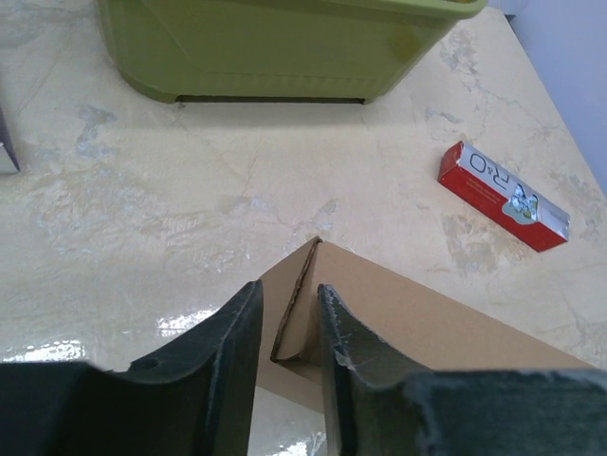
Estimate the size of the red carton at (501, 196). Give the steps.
True size ≈ 19.4 cm
Edge pixels: (444, 156), (566, 242)
Size in pixels = sqrt((566 - 444)^2 + (242 - 156)^2) = 149 px
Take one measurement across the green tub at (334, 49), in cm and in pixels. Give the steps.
True size ≈ 31.4 cm
Edge pixels: (109, 51), (427, 51)
Size in pixels = 427 - 109 = 318 px
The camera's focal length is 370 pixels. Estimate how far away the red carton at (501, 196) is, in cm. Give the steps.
Depth = focal length * true size / size in pixels = 370 * 19.4 / 149 = 48.2 cm
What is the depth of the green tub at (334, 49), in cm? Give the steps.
Depth = focal length * true size / size in pixels = 370 * 31.4 / 318 = 36.5 cm
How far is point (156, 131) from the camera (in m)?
0.36
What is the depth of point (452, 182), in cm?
47.5
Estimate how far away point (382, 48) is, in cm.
36.9
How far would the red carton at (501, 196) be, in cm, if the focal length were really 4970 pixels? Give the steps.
Depth = focal length * true size / size in pixels = 4970 * 19.4 / 149 = 647.1 cm
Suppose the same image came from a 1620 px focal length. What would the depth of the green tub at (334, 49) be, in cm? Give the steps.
Depth = focal length * true size / size in pixels = 1620 * 31.4 / 318 = 160.0 cm
